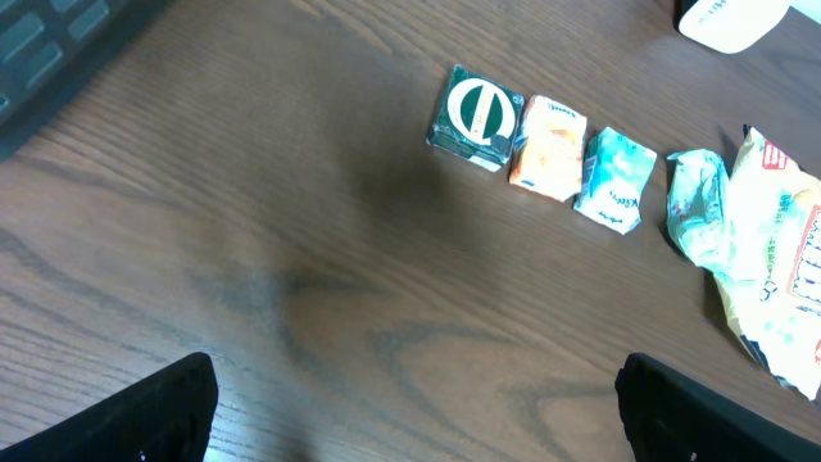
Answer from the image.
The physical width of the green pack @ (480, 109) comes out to 6.1 cm.
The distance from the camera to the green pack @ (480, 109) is 31.4 cm.
